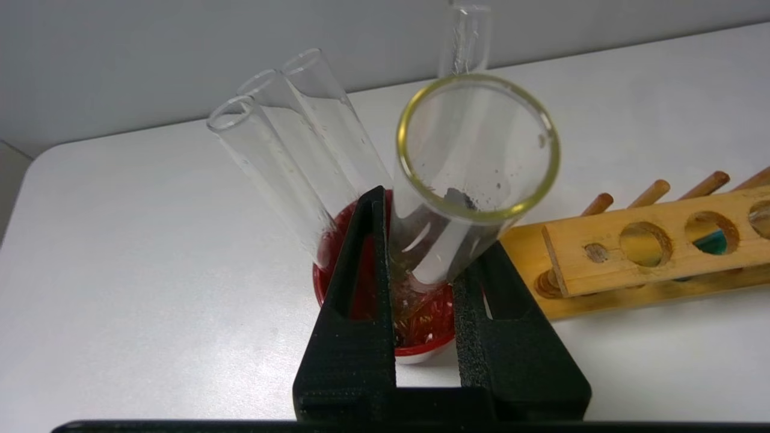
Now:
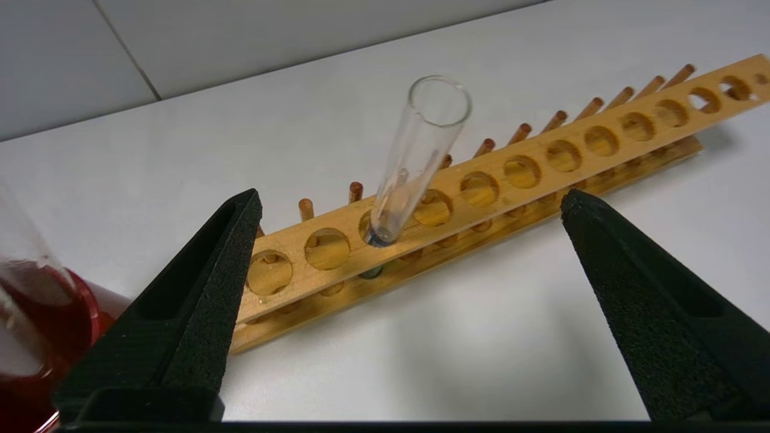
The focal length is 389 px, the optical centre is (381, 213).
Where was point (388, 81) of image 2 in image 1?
[685, 78]
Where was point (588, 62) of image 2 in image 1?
out of view
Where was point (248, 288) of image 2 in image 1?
[624, 256]
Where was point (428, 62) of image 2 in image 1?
[737, 60]
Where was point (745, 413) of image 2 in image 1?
on the gripper
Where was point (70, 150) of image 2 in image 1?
[371, 110]
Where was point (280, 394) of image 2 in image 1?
hidden
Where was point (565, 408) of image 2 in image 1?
out of view
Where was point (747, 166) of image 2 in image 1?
out of view
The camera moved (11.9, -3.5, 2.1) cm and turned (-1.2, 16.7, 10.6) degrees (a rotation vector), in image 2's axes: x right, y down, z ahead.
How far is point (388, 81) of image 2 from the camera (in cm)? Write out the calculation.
Match in image 1: (685, 78)
Lens distortion: small
Without the rotation = (685, 78) rotated by (1.2, -16.7, -10.6) degrees = (510, 53)
Parallax in x = 510 - 388 = 122 px
Pixels from centre = 510 - 381 = 129 px
Depth = (focal length * move right - pixels from centre * move ahead) / parallax = (389 * 11.9 - 129 * 2.1) / 122 = (4629.1 - 270.9) / 122 = 4358.2 / 122 = 35.7 cm
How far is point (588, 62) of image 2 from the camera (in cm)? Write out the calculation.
Match in image 1: out of view, so can't triangulate
Estimated depth: about 38.1 cm
